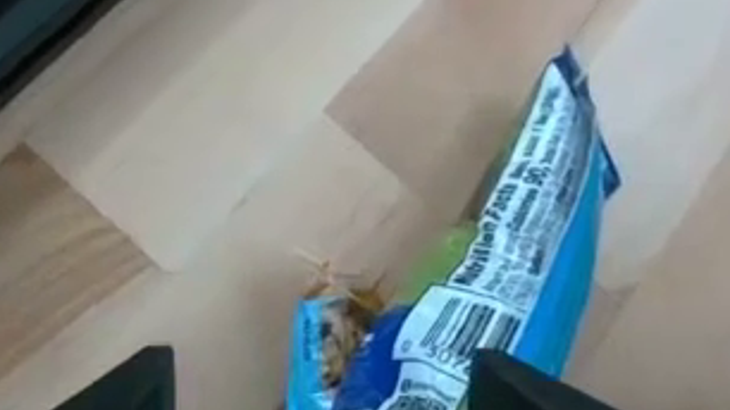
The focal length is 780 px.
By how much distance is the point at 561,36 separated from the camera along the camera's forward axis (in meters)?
0.215

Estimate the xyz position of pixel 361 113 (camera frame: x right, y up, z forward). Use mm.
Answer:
(-2, 22, 190)

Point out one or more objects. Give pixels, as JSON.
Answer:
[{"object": "blue bar", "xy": [449, 394]}]

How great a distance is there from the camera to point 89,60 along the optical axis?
0.171m

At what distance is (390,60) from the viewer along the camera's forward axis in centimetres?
19.6

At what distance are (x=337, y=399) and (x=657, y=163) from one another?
0.407 ft

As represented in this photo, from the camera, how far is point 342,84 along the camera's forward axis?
0.190 metres

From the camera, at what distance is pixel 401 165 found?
0.189 m

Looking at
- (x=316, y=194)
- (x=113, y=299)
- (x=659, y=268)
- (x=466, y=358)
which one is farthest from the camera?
(x=659, y=268)

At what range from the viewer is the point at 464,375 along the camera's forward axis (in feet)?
0.420

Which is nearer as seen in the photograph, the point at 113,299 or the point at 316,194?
the point at 113,299

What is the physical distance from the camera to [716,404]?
0.656ft

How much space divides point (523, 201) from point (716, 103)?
9.7cm

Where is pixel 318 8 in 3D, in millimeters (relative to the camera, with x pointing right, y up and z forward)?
(-12, 48, 194)

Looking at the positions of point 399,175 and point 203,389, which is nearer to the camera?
point 203,389

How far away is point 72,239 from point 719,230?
163 millimetres

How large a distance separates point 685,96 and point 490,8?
2.33 inches

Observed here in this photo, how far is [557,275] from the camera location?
0.478ft
